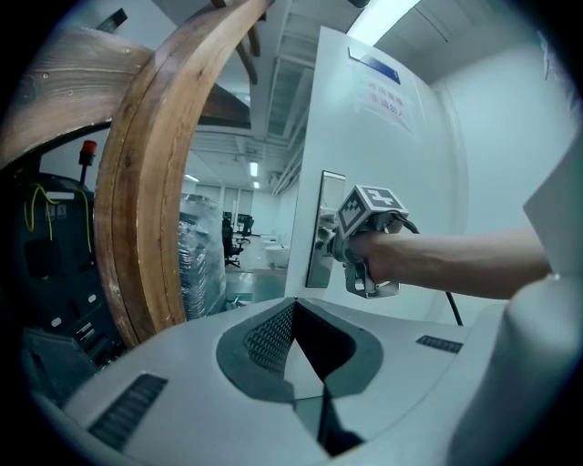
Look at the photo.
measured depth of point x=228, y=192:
3375 mm.
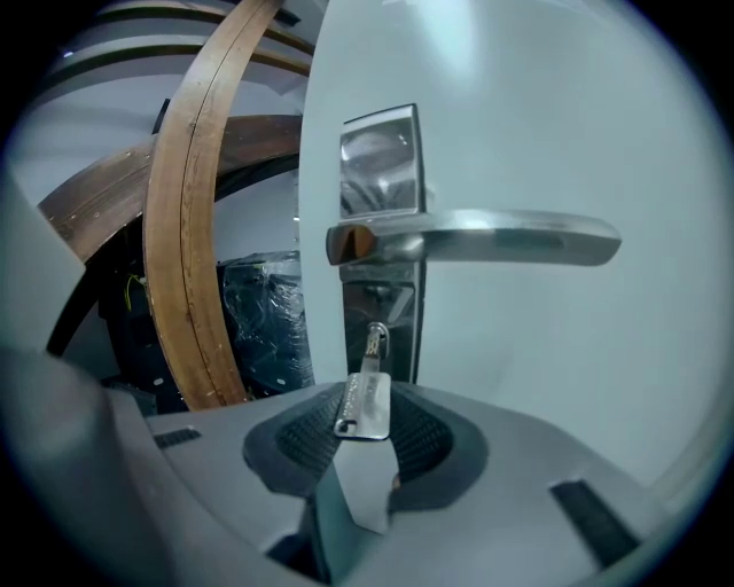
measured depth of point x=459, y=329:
120 mm.
